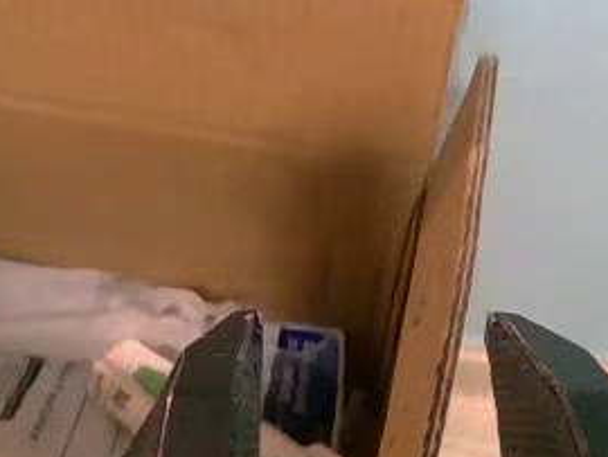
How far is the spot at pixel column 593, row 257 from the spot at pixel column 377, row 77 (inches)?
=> around 9.0 inches
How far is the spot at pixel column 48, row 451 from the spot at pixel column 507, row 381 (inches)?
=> around 17.3 inches
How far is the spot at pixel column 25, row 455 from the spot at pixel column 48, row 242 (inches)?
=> around 5.1 inches
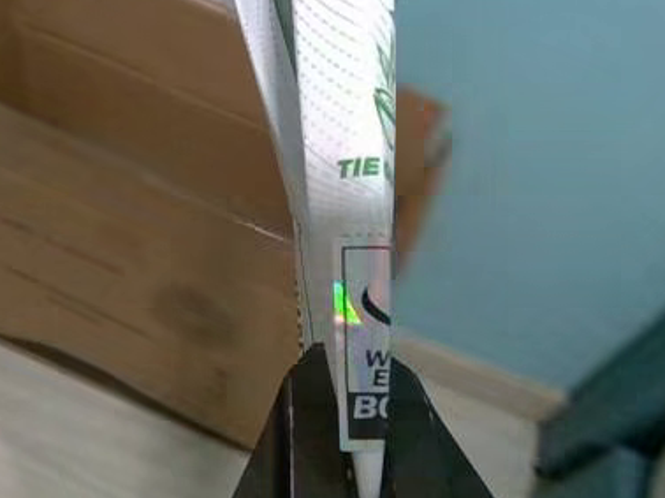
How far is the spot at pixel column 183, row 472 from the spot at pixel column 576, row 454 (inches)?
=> around 18.8 inches
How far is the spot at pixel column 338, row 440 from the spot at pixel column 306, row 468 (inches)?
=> around 0.2 inches
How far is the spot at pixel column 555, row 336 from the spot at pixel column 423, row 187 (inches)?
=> around 13.5 inches
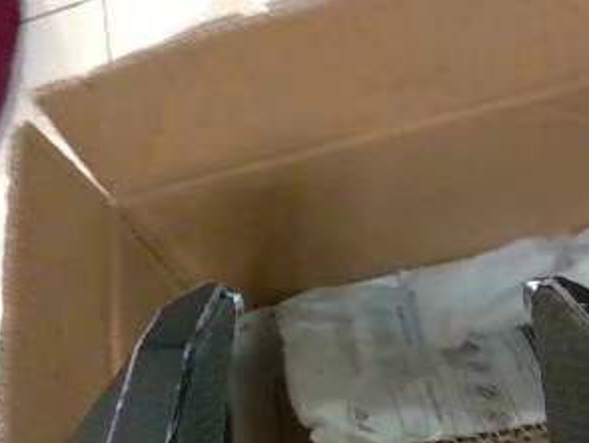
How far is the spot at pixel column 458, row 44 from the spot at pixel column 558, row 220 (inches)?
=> around 8.2 inches
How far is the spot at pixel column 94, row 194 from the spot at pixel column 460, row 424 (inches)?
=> around 9.6 inches
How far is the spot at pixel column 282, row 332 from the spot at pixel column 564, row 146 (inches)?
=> around 8.9 inches
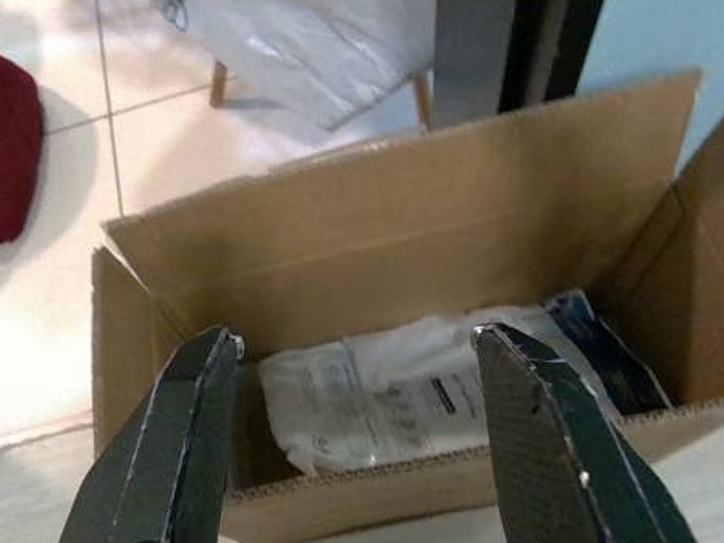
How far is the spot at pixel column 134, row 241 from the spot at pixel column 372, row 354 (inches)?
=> around 11.1 inches
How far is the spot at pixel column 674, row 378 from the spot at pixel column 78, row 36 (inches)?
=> around 42.8 inches
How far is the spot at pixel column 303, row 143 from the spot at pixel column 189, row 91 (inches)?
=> around 9.0 inches
